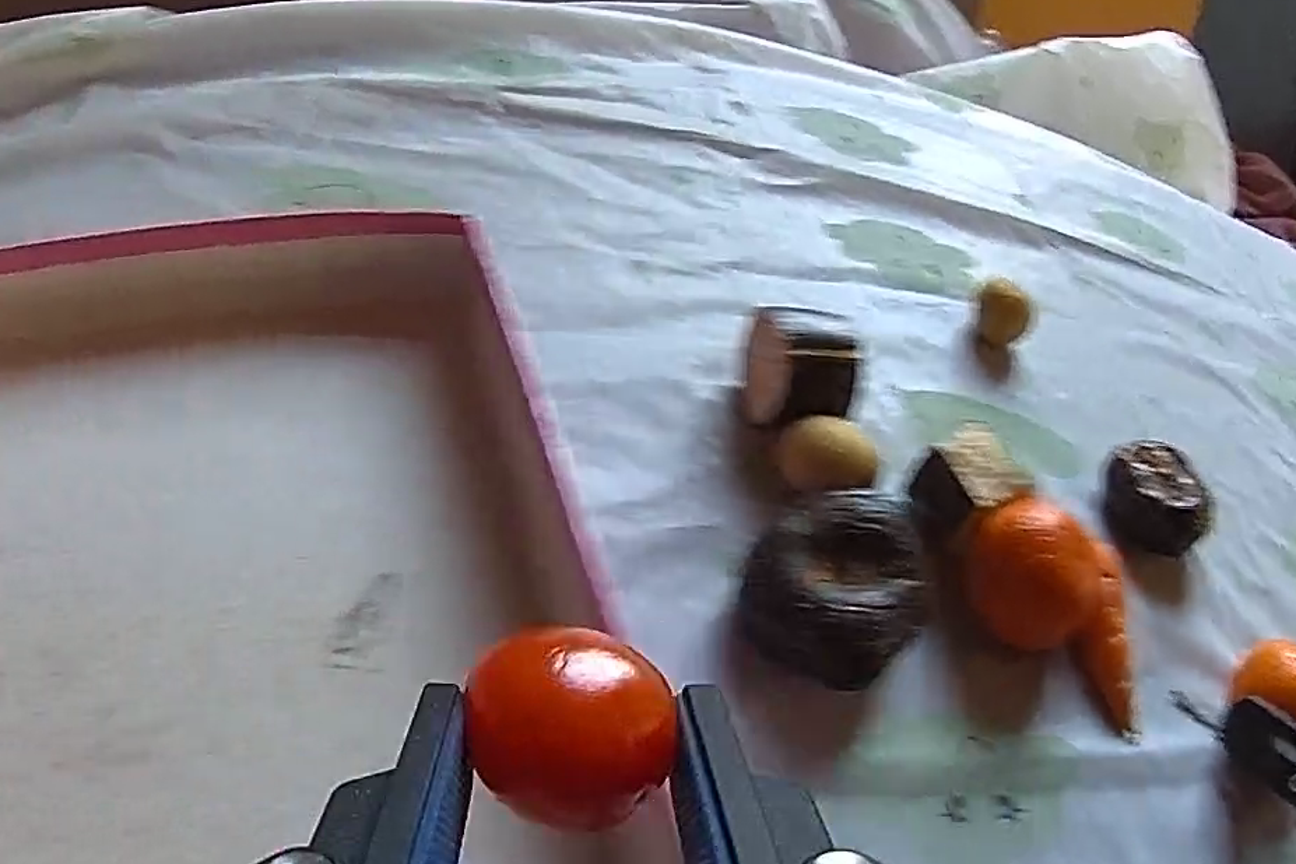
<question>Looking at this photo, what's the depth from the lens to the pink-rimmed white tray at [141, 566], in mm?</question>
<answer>182</answer>
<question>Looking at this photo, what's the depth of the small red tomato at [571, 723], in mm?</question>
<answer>100</answer>
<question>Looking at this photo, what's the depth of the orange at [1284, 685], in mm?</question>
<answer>176</answer>
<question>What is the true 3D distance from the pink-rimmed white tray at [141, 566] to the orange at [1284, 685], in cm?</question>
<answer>30.5</answer>
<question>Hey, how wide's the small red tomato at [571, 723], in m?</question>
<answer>0.027</answer>
